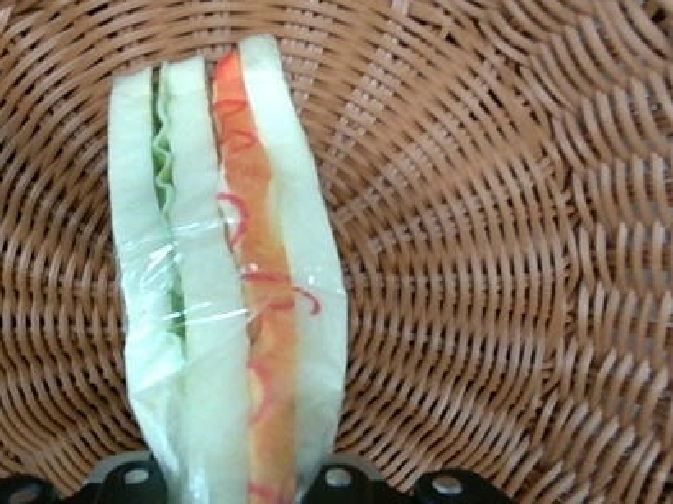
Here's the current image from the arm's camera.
[request] Say the depth of the sandwich at column 237, row 297.
1) 213 millimeters
2) 130 millimeters
[reply] 2
[request] From the camera, how far is the point at column 158, row 82?
1) 77 millimeters
2) 159 millimeters
[reply] 2
[request] Looking at this photo, what's the depth of the point at column 575, row 137?
1) 434 millimeters
2) 202 millimeters
3) 934 millimeters
4) 94 millimeters
[reply] 2
[request] Find the depth of the point at column 373, row 104.
1) 201 millimeters
2) 118 millimeters
3) 582 millimeters
4) 342 millimeters
[reply] 1
[request] What's the camera depth reading for the point at column 486, row 114?
1) 205 millimeters
2) 351 millimeters
3) 1023 millimeters
4) 599 millimeters
[reply] 1
[request] Given the point at column 647, row 13 and the point at column 255, row 217, return the one closer to the camera.
1) the point at column 255, row 217
2) the point at column 647, row 13
[reply] 1
[request] The sandwich at column 237, row 297 and the point at column 647, row 13: distance?
1) 318 millimeters
2) 200 millimeters
3) 126 millimeters
4) 505 millimeters
[reply] 3
